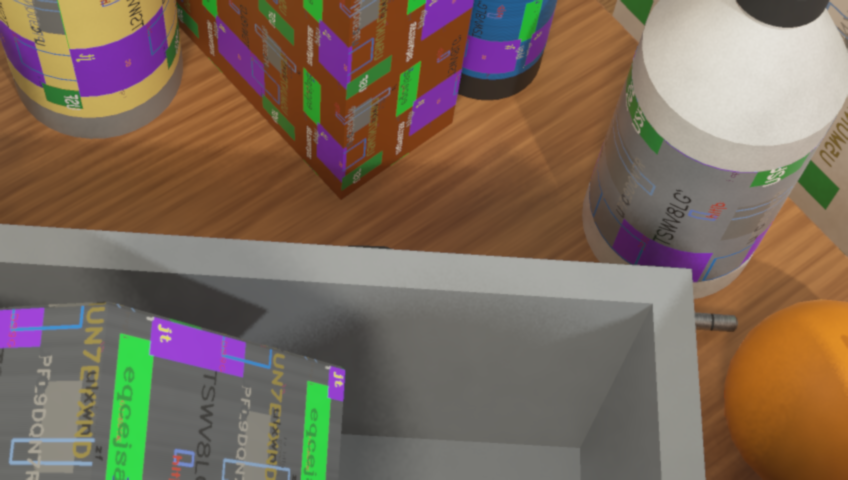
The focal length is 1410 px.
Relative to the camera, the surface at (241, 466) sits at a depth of 31.2 cm.
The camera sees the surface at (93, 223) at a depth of 52.7 cm.
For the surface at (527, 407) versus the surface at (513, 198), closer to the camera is the surface at (527, 407).
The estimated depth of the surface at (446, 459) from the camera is 49.0 cm.
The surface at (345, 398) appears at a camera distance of 46.3 cm.
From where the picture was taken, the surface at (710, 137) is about 43.7 cm away.
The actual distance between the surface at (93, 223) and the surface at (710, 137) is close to 23.2 cm.
